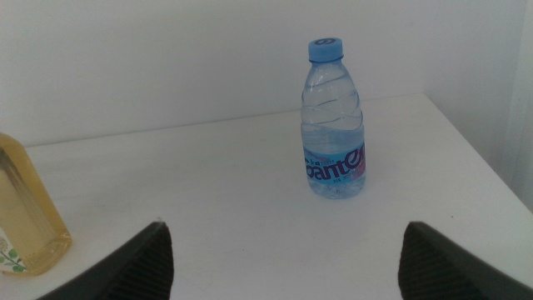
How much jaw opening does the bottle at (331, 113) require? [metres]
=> 0.061 m
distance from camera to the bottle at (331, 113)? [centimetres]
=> 36.5 cm
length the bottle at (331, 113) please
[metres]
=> 0.164 m
